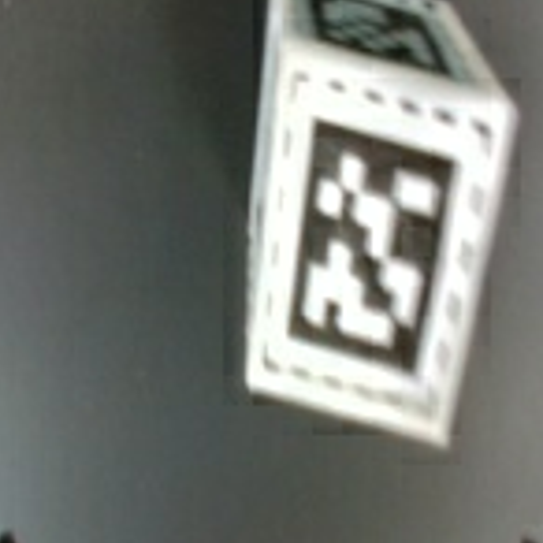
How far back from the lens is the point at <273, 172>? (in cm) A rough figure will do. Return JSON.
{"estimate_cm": 8}
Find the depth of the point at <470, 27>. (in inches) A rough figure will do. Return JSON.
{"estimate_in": 4}
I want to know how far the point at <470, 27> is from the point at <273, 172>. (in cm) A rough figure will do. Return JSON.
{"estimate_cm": 5}
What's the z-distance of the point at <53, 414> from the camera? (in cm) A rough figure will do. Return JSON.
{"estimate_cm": 13}
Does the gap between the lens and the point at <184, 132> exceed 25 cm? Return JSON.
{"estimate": false}
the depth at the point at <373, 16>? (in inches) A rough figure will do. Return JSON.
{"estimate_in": 4}
